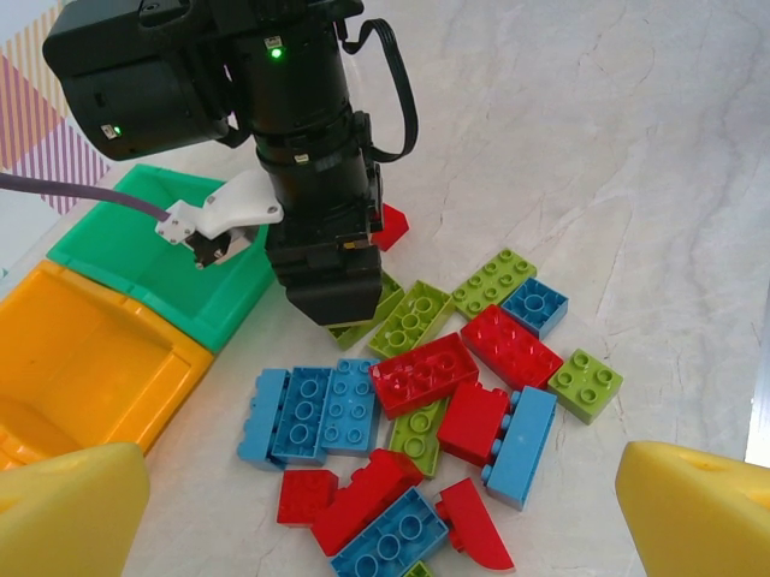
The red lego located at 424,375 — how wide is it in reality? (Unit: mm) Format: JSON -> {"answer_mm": 36}
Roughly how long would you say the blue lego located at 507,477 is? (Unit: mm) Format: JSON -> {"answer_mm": 65}
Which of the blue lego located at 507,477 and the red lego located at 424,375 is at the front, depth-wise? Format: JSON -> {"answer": "blue lego"}
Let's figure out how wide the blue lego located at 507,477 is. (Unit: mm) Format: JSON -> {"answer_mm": 22}
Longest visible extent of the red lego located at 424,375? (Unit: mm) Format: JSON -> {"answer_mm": 65}
